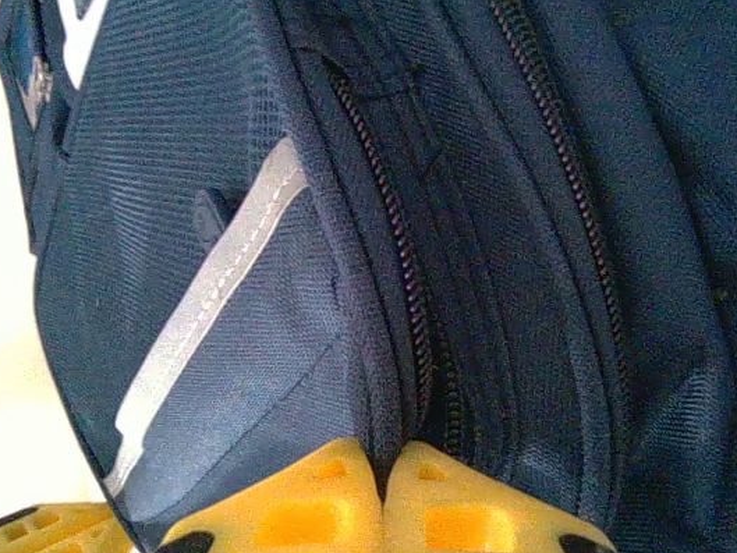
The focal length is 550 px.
**Say the depth of the surface at 388,32. [m] Just the number.**
0.101

**Looking at this photo, what's the depth of the surface at 528,470 (m)? Just the number.**
0.108

**The surface at 414,71: more than 0.06 metres from the lens or not? (Y/N)**
Y

